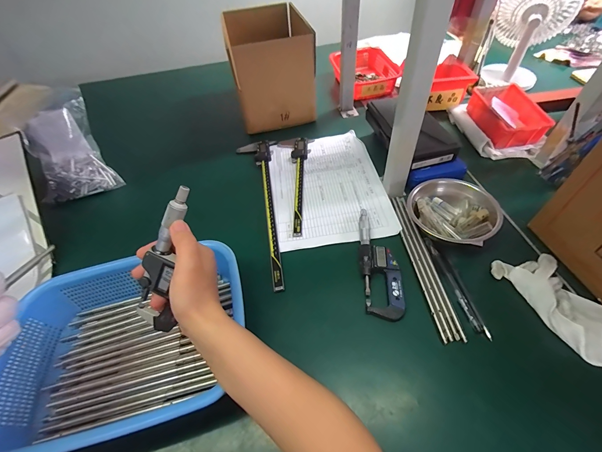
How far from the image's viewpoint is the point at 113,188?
1.935ft

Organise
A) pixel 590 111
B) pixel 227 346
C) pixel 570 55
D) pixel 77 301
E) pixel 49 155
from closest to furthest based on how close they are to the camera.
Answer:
pixel 227 346, pixel 77 301, pixel 590 111, pixel 49 155, pixel 570 55

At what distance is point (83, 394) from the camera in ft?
1.033

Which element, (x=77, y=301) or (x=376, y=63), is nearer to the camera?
(x=77, y=301)

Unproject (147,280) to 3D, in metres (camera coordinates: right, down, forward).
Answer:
(-0.158, 0.056, 0.289)

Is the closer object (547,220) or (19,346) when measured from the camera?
(19,346)

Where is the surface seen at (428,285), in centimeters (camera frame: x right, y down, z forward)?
(18.0, 8.3, 39.6)

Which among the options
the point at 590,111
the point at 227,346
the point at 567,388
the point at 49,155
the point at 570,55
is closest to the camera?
the point at 227,346

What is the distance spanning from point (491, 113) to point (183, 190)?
1.968 ft

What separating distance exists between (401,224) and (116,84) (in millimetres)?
990

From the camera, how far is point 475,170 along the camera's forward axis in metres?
0.581

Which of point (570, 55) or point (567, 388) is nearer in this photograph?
point (567, 388)

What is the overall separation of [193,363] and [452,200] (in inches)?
18.13

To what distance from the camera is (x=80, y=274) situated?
37.3cm

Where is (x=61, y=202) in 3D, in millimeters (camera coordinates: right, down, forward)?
(-472, -46, 554)

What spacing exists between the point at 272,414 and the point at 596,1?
142.7 cm

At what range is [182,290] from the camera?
254 millimetres

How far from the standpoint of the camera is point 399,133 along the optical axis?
1.370 feet

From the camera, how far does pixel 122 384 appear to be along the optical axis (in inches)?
12.65

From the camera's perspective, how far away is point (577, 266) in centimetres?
38.1

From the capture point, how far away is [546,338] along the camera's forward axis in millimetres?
340

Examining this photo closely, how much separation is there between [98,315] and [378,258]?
1.348ft

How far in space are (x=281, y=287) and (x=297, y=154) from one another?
12.34 inches
